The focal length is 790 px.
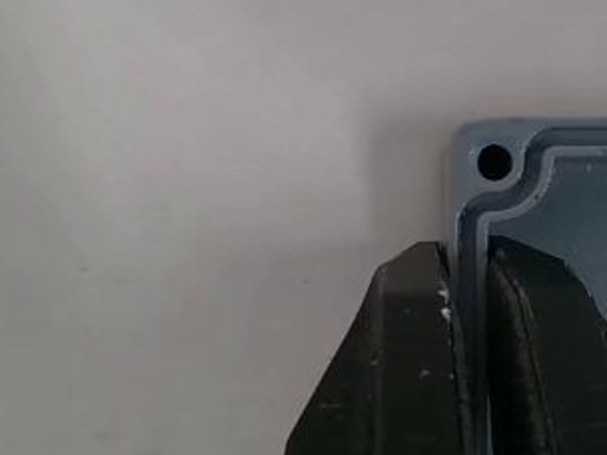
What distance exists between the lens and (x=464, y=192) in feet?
0.279

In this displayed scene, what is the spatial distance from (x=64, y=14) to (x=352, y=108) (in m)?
0.039

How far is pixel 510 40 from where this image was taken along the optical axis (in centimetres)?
9.9

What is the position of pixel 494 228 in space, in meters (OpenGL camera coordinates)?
(0.023, 0.000, -0.095)

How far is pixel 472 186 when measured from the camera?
0.084 metres

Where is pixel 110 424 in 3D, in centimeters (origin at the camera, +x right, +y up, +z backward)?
(-2.5, -2.6, -10.7)

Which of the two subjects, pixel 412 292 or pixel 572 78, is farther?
pixel 572 78

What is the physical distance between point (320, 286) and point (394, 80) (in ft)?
0.093

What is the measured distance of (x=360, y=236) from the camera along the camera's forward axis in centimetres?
10.3

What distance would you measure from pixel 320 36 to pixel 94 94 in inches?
1.18

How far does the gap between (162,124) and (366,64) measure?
0.027 meters

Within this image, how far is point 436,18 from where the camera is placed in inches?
3.92

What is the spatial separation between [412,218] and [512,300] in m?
0.027

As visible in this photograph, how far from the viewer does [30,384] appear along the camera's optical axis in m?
0.108

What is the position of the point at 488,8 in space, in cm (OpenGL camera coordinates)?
(2.4, 2.8, -9.9)

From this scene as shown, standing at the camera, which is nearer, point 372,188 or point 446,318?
point 446,318

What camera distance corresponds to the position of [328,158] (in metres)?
0.103

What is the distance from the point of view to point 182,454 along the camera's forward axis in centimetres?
10.7

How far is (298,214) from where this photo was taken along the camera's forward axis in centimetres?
10.4

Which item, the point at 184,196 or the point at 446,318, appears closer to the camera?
the point at 446,318

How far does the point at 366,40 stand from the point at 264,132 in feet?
0.058
